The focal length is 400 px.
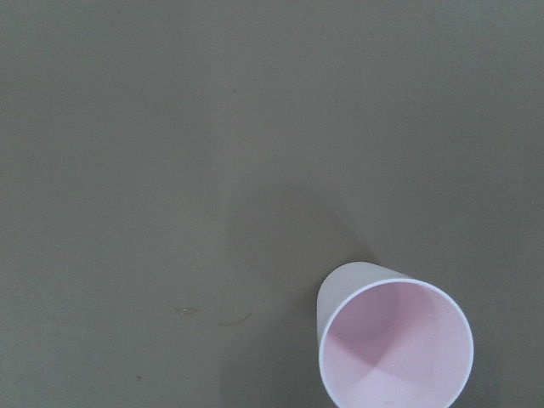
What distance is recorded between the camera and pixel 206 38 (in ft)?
0.843

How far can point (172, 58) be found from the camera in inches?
10.15

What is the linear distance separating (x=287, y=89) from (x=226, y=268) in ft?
0.416

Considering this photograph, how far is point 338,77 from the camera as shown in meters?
0.261

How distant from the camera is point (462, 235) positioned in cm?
27.2

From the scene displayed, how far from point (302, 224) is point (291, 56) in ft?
0.366

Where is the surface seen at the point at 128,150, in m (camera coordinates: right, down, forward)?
(-0.095, -0.037, 0.263)

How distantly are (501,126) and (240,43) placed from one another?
18.3 centimetres

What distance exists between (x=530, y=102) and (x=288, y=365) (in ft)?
0.802

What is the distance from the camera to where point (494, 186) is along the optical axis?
26.9 cm

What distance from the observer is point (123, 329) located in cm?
27.4

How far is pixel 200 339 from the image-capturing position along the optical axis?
27.5 centimetres

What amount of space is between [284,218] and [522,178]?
165 mm

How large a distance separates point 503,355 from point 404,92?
19.9cm

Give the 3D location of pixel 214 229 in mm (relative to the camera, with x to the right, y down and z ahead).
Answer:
(-39, 16, 269)

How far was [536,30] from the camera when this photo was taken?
0.261m

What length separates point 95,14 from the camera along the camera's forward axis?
0.254 metres

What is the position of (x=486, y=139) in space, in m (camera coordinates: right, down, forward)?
(0.145, -0.045, 0.266)
